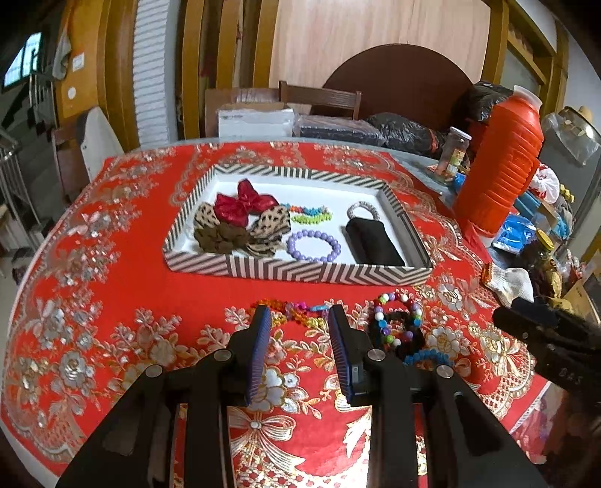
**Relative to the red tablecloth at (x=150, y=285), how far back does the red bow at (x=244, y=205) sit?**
about 81 mm

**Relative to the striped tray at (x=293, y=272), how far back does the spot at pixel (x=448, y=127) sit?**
about 849 mm

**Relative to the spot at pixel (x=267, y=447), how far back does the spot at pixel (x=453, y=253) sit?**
about 209 mm

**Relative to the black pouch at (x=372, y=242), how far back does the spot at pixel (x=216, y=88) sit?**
about 553 mm

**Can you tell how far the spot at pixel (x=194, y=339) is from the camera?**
about 199 mm

